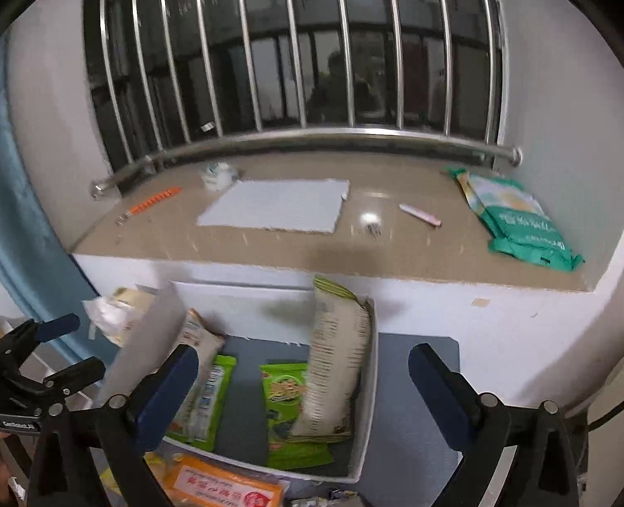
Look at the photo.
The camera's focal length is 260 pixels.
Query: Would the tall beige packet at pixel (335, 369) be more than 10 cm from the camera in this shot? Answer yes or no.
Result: Yes
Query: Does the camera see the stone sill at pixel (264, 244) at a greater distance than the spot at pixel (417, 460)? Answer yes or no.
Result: Yes
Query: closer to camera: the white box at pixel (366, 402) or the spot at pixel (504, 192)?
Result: The white box at pixel (366, 402)
